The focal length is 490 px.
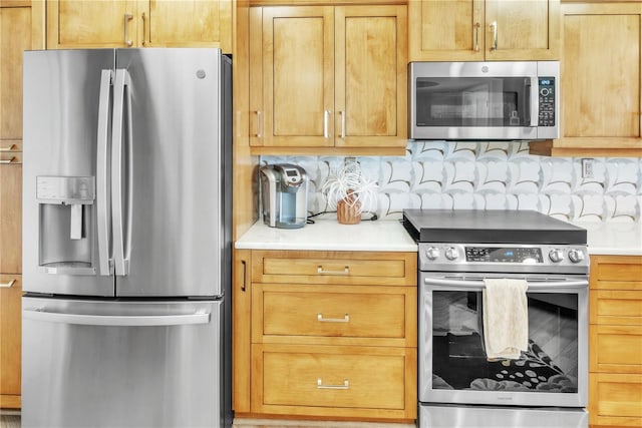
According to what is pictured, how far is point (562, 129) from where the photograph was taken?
2484mm

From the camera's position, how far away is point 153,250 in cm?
200

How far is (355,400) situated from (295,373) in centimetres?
29

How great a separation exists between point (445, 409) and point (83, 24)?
2.34 metres

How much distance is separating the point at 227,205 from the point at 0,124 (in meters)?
1.16

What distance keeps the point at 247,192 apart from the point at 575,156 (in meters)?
1.68

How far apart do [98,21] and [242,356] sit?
1639mm

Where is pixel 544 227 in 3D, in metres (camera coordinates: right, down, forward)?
(0.98, 0.06, 2.16)

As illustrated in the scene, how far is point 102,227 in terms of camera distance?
6.37 ft

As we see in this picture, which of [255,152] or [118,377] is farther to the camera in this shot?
[255,152]

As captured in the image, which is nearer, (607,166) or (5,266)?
(5,266)

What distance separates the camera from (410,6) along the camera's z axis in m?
2.43

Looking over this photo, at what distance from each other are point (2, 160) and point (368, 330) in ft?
6.08

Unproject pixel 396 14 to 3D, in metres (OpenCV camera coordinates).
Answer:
(0.38, -1.01, 2.51)

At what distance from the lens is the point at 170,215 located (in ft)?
6.53

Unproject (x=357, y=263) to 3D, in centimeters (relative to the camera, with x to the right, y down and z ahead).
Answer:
(16, 22, 217)

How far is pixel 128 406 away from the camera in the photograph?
201cm

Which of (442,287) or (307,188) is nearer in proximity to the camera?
(442,287)

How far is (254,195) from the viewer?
274cm

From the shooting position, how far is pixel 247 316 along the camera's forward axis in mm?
2211

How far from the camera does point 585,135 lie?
8.14 ft
